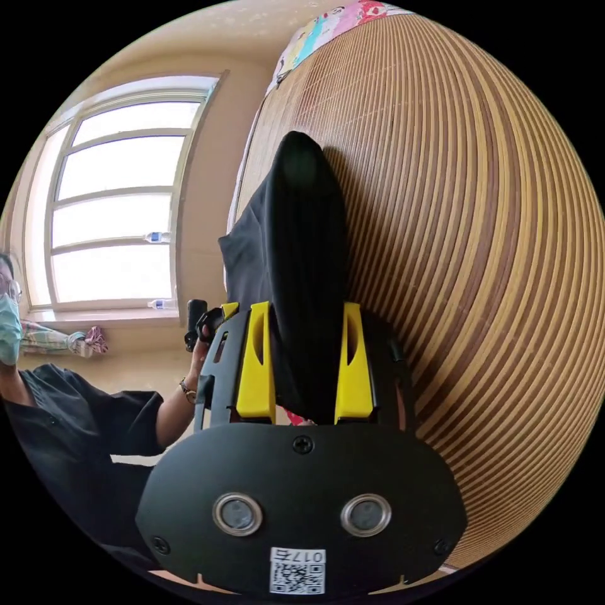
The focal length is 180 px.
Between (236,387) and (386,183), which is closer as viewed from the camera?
(236,387)

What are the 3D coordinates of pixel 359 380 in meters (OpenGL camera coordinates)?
(0.024, -0.031, -0.071)

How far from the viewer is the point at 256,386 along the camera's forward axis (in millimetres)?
68

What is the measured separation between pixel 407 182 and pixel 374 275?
67 mm

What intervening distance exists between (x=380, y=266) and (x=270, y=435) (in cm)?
11.1

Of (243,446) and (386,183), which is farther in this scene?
(386,183)

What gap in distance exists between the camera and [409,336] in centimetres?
9.5

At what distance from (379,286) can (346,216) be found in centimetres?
6.5

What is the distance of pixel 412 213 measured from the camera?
8.6 centimetres

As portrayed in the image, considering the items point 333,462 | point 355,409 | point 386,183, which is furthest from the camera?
point 386,183

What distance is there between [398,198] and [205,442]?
0.509 ft

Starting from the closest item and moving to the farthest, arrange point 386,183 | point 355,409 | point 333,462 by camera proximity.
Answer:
point 333,462 → point 355,409 → point 386,183

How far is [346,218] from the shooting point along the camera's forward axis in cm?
13.1

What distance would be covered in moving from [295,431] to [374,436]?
0.025 m

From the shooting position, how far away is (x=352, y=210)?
12.5 cm

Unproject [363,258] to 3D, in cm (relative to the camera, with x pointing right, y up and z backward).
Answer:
(4.3, 3.7, -12.0)

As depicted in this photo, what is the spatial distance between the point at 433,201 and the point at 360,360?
0.319ft

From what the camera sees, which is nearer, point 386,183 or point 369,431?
point 369,431

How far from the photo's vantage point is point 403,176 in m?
0.085

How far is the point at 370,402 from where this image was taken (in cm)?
6.2

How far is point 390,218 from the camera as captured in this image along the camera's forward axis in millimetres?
99

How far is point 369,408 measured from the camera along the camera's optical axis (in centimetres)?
6.0

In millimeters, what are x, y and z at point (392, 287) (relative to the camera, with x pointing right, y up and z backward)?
(56, 14, -103)
